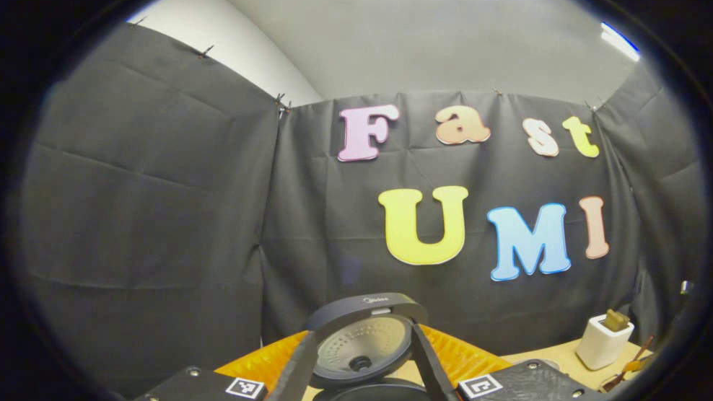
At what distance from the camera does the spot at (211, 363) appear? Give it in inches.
about 20.5 in

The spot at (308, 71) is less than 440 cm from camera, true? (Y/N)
Y

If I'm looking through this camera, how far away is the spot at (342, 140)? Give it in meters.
about 1.083 m

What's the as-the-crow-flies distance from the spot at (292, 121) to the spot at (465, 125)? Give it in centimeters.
about 92.6 cm

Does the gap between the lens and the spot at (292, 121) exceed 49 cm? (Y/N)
Y

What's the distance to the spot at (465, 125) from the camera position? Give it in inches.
about 36.9 in

